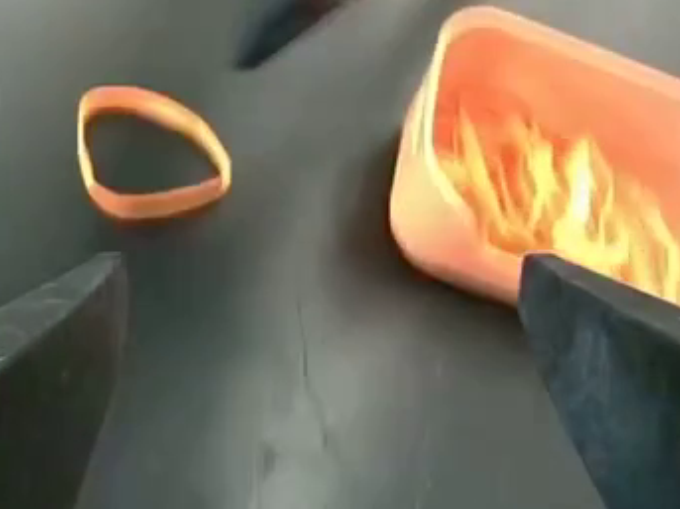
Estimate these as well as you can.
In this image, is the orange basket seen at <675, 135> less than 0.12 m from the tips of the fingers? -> No.
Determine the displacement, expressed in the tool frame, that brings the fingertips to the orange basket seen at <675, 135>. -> 0.171 m right / 0.028 m down / 0.178 m forward.
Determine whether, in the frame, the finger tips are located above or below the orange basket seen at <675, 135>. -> Below.
